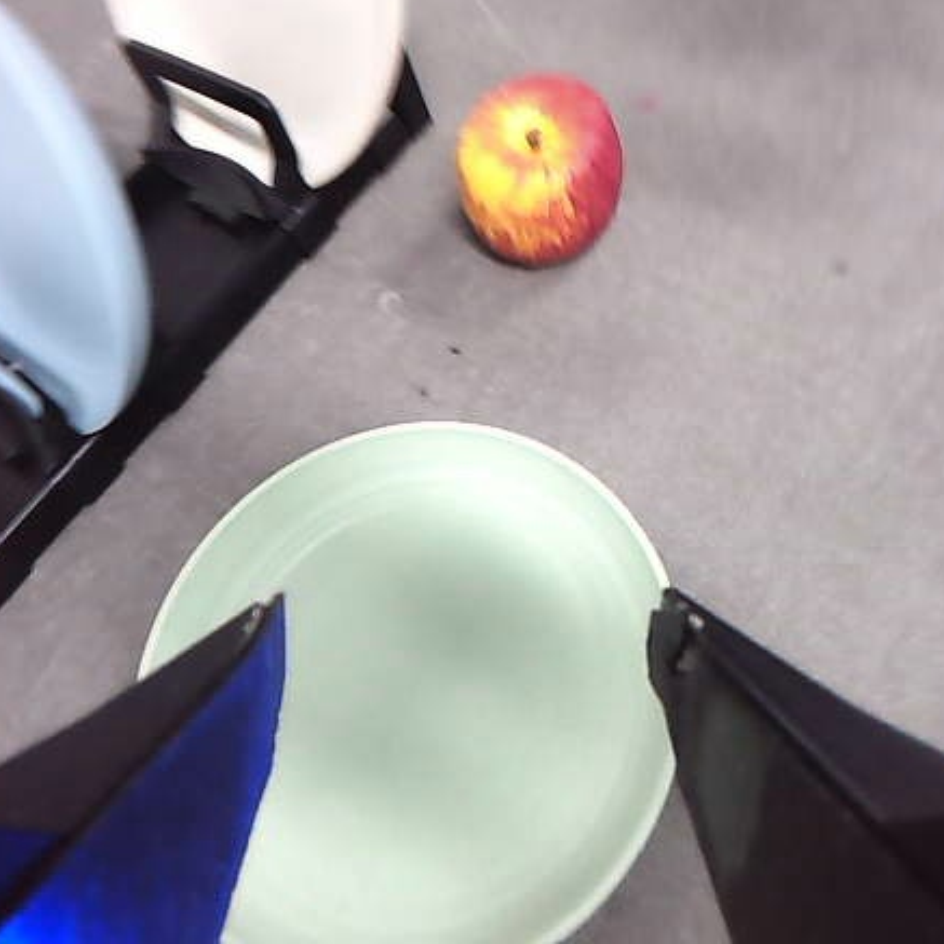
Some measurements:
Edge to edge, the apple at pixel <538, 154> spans 6.7 cm.
